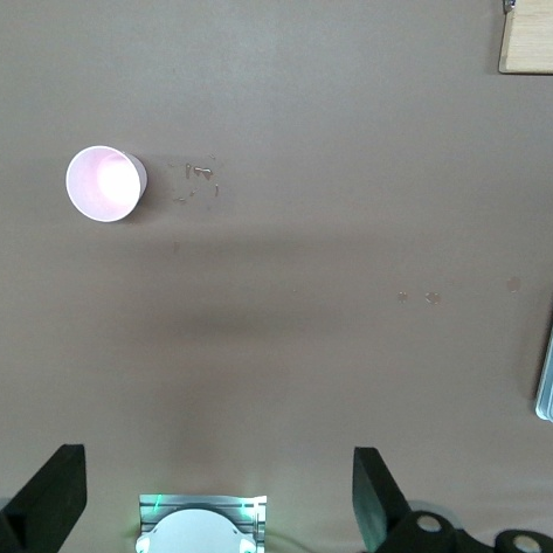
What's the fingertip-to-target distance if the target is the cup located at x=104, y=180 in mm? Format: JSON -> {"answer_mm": 438}
